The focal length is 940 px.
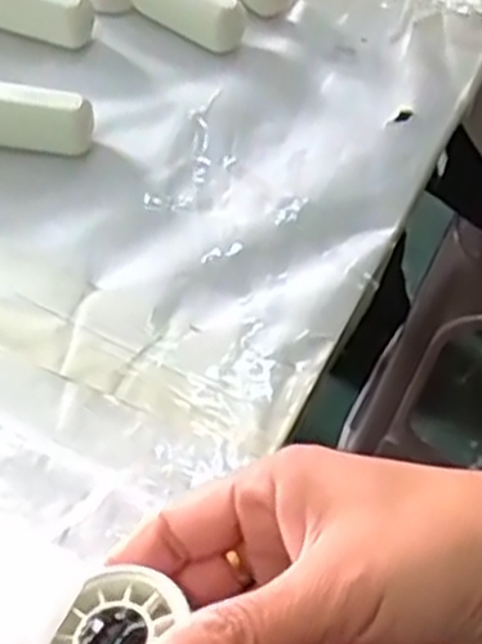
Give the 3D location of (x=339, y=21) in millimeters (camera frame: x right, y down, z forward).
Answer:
(57, -174, 555)

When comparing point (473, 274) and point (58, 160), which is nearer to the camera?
point (58, 160)

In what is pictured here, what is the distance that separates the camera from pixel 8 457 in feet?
1.246

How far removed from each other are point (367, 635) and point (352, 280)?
216mm

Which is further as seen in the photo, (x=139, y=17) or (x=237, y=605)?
(x=139, y=17)

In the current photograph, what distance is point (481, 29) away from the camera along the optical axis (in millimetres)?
554

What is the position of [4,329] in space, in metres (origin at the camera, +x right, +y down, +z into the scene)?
(-0.105, 0.004, 0.418)

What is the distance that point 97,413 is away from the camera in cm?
39.7

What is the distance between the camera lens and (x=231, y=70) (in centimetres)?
52.2

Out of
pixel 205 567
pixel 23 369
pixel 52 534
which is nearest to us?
pixel 205 567

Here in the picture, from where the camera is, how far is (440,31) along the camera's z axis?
557 mm

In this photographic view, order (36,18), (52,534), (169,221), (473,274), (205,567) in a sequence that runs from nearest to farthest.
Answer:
(205,567)
(52,534)
(169,221)
(36,18)
(473,274)

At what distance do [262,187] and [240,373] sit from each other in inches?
4.31

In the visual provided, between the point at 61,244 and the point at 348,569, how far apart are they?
24.5 centimetres

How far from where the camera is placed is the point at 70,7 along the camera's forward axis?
0.511 m

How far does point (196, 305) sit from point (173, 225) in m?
0.047

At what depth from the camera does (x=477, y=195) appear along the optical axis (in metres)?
0.792

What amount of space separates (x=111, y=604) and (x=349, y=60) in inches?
14.13

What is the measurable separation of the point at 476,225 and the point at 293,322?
0.451 m

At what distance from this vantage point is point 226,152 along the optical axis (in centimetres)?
49.1

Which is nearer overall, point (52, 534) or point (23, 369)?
point (52, 534)

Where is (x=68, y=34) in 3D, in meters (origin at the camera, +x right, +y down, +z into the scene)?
(-0.094, -0.156, 0.518)

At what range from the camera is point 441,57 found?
53.9 cm
